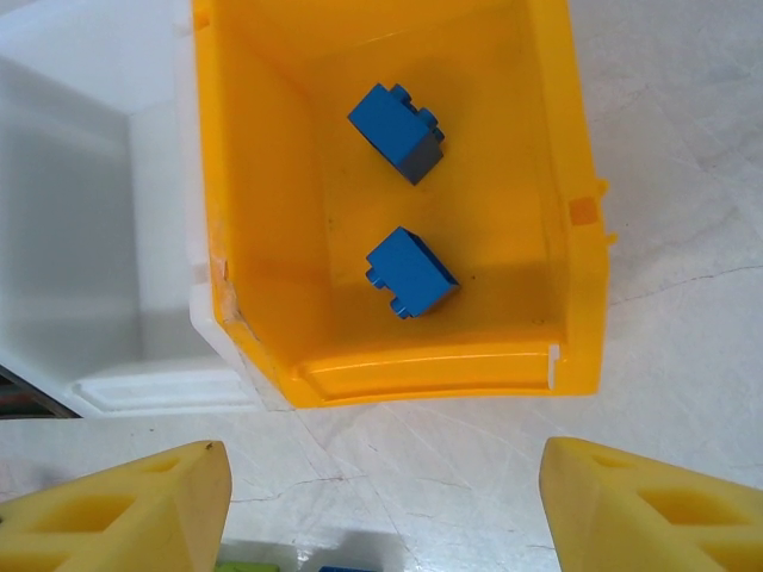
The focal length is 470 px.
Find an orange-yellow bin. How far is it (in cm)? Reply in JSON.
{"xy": [574, 179], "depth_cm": 12.4}
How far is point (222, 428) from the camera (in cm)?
24.8
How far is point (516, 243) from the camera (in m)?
0.199
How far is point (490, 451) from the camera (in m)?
0.203
